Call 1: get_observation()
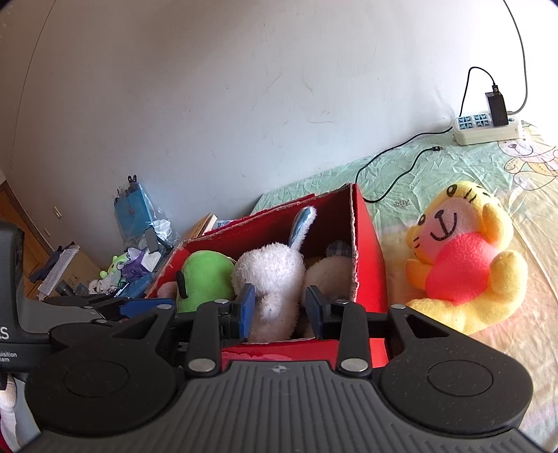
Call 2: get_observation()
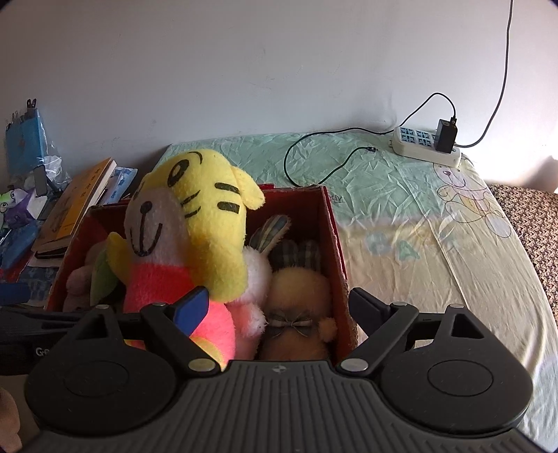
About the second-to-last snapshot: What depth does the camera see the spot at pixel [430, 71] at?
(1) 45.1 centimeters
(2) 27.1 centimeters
(1) 45.1 centimeters

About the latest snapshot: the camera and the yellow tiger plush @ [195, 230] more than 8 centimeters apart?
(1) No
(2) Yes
(2) Yes

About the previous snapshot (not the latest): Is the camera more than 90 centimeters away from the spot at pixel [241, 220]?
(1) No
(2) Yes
(1) No

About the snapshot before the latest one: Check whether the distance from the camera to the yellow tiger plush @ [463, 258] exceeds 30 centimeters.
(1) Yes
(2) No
(2) No

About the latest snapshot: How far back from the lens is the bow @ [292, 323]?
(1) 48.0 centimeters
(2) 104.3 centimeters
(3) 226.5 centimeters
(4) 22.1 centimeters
(4) 22.1 centimeters

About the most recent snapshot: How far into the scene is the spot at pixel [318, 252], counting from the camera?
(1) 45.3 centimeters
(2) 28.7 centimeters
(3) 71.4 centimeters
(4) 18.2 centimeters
(2) 28.7 centimeters

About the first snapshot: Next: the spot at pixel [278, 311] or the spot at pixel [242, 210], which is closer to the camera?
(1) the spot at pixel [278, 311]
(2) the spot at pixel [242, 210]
(1) the spot at pixel [278, 311]

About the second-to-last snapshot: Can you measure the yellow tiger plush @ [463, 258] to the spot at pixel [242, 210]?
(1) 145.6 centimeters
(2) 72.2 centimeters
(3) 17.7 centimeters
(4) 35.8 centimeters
(2) 72.2 centimeters

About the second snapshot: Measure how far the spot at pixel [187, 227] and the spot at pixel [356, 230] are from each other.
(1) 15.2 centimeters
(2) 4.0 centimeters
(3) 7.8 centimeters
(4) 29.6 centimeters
(4) 29.6 centimeters

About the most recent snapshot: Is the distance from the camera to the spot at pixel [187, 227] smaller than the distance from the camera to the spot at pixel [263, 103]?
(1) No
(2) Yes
(2) Yes

